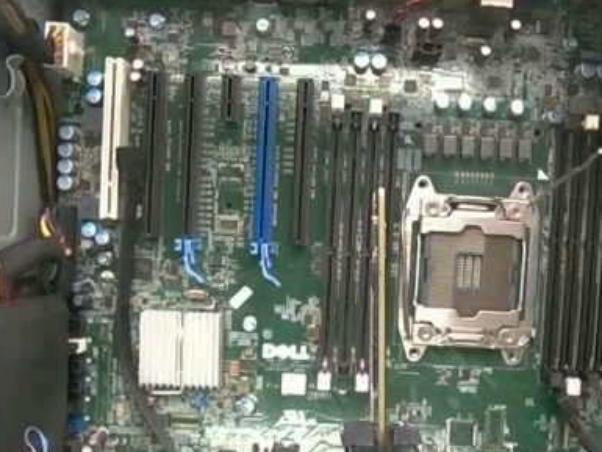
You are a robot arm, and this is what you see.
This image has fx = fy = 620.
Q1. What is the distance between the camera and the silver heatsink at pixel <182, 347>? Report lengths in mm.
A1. ~340 mm.

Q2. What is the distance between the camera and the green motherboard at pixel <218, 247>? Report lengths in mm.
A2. ~345 mm.

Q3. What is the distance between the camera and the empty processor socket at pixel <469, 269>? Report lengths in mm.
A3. ~344 mm.

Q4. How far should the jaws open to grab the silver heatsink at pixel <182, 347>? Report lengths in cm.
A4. ~4.7 cm.

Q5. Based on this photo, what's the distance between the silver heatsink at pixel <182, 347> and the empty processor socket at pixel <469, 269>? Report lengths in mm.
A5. ~166 mm.

